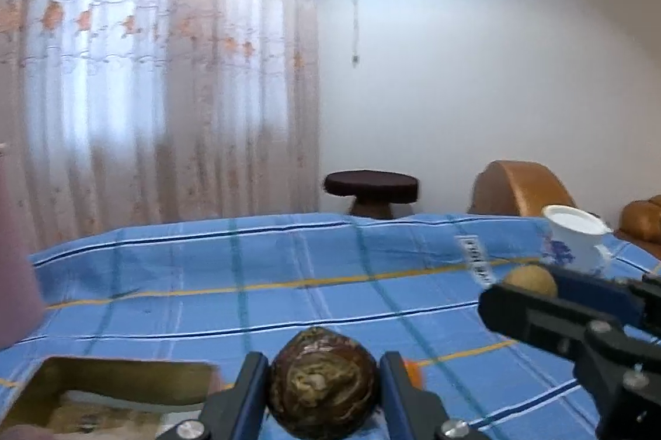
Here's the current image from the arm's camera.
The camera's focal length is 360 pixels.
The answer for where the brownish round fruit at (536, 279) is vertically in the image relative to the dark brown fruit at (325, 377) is up.
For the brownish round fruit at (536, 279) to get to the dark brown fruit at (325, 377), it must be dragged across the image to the left.
